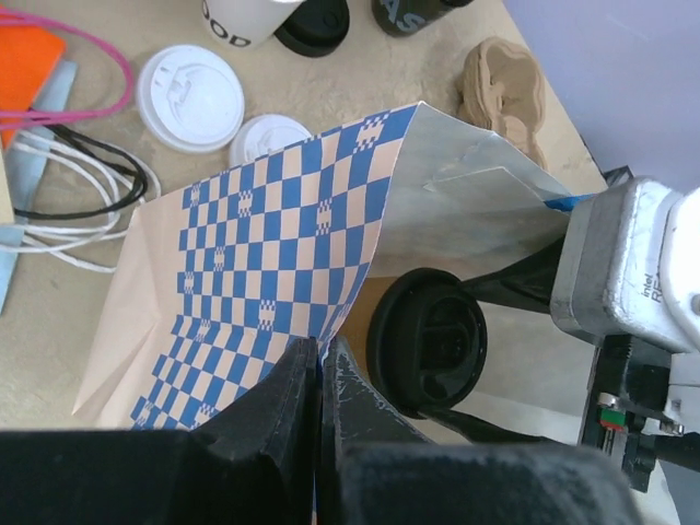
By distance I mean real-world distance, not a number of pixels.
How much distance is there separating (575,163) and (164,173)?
22.31 inches

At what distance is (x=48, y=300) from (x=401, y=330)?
0.278 meters

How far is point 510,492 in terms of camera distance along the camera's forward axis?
0.031 m

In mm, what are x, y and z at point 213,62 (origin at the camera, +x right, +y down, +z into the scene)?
(-116, -170, 400)

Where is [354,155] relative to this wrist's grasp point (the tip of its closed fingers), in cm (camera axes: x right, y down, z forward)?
(1.1, -6.2, 1.0)

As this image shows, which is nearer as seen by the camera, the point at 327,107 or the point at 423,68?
the point at 327,107

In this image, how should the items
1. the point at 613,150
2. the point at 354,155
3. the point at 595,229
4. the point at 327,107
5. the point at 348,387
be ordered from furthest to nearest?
the point at 613,150, the point at 327,107, the point at 354,155, the point at 595,229, the point at 348,387

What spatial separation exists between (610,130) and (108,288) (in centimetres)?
70.6

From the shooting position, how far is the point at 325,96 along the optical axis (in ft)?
1.604

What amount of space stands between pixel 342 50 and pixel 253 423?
494 mm

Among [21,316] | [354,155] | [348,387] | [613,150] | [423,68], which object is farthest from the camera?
[613,150]

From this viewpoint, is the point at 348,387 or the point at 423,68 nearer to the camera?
the point at 348,387

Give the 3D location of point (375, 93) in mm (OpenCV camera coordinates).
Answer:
(28, -187, 520)

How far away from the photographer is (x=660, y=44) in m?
0.587

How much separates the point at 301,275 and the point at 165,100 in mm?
282

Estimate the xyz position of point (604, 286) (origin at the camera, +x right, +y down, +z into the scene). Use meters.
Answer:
(0.062, 0.006, 0.115)

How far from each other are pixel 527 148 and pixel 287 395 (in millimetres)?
522

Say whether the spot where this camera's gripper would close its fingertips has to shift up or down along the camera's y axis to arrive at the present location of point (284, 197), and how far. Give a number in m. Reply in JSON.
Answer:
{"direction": "up", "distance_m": 0.052}

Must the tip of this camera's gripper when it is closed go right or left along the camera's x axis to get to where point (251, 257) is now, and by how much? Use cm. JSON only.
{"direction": "left", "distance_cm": 3.3}

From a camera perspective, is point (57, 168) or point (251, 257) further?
point (57, 168)

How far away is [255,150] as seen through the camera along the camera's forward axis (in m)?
0.426

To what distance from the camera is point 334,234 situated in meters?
0.160

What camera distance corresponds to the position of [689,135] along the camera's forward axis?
0.635m

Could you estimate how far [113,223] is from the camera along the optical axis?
1.212 feet

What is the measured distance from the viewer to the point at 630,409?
14.6 cm

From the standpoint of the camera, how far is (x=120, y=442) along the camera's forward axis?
0.033 m

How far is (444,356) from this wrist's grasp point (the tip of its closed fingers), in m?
0.147
